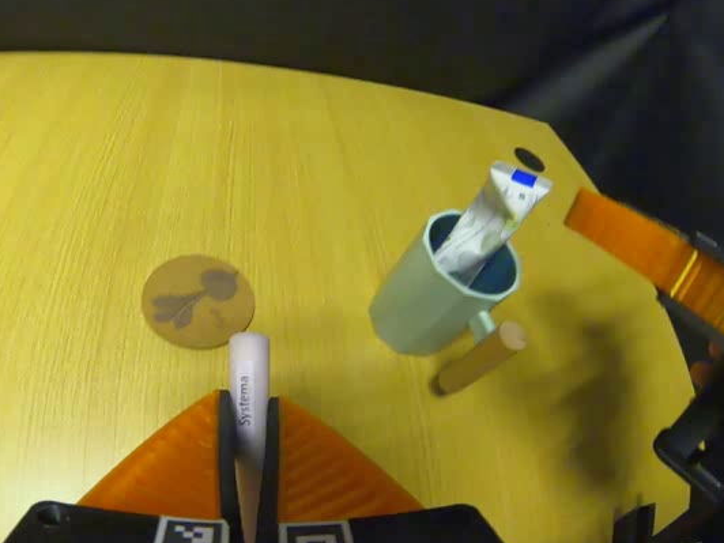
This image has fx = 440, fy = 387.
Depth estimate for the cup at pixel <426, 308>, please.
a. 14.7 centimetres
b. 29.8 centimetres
b.
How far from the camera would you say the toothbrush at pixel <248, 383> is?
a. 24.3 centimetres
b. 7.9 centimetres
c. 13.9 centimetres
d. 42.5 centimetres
c.
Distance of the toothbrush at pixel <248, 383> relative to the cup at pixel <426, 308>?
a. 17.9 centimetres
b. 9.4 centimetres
a.
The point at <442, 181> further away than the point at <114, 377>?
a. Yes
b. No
a.
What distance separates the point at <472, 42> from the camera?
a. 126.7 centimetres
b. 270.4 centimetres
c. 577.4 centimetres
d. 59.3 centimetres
d.
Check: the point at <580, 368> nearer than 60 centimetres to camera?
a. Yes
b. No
a.
